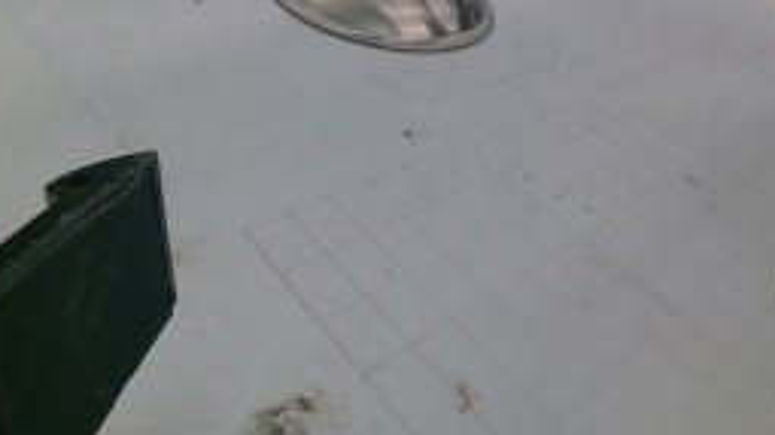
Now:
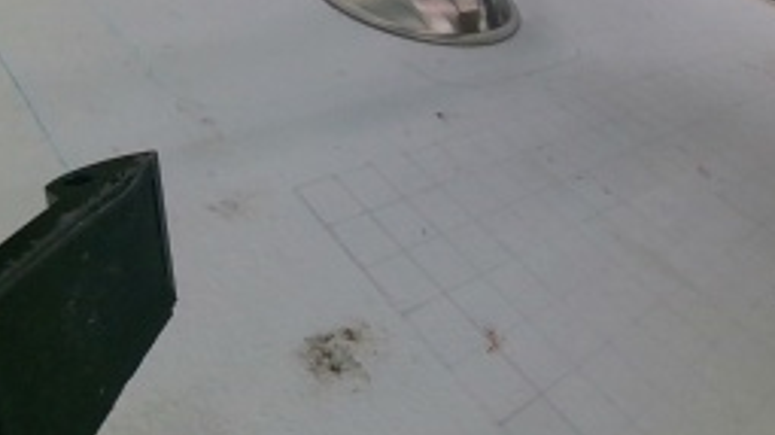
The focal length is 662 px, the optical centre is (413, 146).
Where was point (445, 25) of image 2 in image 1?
[414, 30]
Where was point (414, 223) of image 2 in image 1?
[378, 263]
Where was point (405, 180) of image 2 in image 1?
[369, 213]
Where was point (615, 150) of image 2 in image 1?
[596, 161]
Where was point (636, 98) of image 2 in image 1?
[618, 100]
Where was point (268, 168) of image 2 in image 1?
[217, 209]
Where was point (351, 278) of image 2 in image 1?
[306, 335]
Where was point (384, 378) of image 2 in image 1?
out of view
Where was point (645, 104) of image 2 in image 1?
[628, 107]
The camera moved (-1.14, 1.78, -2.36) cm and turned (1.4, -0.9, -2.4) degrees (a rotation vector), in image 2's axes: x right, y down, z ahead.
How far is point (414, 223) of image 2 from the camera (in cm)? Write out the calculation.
In image 1: (378, 263)
Lens distortion: small
With the camera's turn undone = (378, 263) rotated by (-1.4, 0.9, 2.4) degrees = (383, 278)
Shift in y = 278 - 223 = 55 px
Pixels from centre = 278 - 146 = 132 px
Depth = (focal length · move down - pixels from centre · move ahead) / shift = (662 · 1.78 - 132 · (-2.36)) / 55 = (1178.36 - (-311.52)) / 55 = 1489.88 / 55 = 27.1 cm
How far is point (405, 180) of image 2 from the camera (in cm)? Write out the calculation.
In image 1: (369, 213)
Lens distortion: small
With the camera's turn undone = (369, 213) rotated by (-1.4, 0.9, 2.4) degrees = (376, 228)
Shift in y = 228 - 180 = 48 px
Pixels from centre = 228 - 146 = 82 px
Depth = (focal length · move down - pixels from centre · move ahead) / shift = (662 · 1.78 - 82 · (-2.36)) / 48 = (1178.36 - (-193.52)) / 48 = 1371.88 / 48 = 28.6 cm
